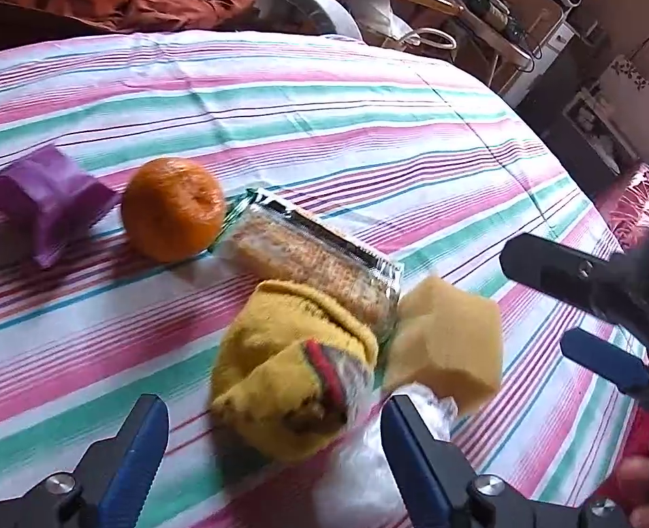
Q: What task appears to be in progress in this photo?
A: Grippers appear to be positioned to pick up or sort small items gathered on a striped cloth.
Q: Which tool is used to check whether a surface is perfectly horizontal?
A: A spirit level
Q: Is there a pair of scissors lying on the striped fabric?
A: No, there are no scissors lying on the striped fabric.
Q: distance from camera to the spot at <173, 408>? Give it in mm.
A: around 159 millimetres
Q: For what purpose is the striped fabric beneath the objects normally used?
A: Such a fabric is normally used to cover and protect a surface such as a table or a bed.
